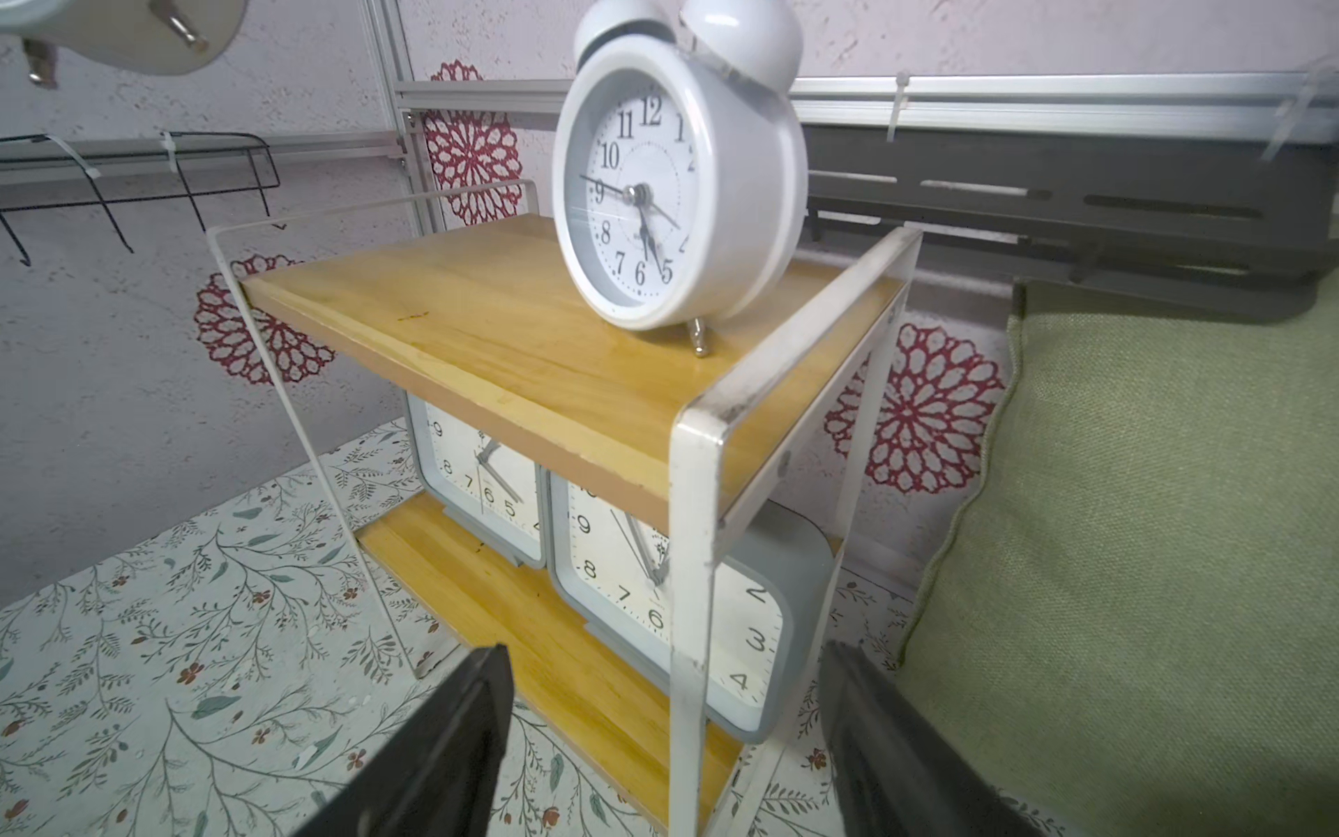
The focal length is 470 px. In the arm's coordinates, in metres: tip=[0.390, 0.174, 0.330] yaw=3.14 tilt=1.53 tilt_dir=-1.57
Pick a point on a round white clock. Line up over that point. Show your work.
Round white clock: pixel (637, 210)
Where the gripper would land: below the picture
Error right in the picture ≈ -0.010 m
Error up in the picture ≈ 0.115 m
Picture right, in the arm's axes = (cos(yaw), sin(yaw)) = (cos(3.14), sin(3.14)) = (-1.000, 0.002)
Picture up, in the arm's axes = (-sin(yaw), cos(yaw)) = (-0.002, -1.000)
Move = error right * picture right + error up * picture up = -0.010 * (-1.000, 0.002) + 0.115 * (-0.002, -1.000) = (0.010, -0.115) m
New position = tip + move = (0.390, 0.174) + (0.010, -0.115) = (0.400, 0.059) m
Distance to move = sqrt(0.010^2 + (-0.115)^2) = 0.115 m
Lined up already (within 0.02 m)? 0.115 >= 0.02, so no
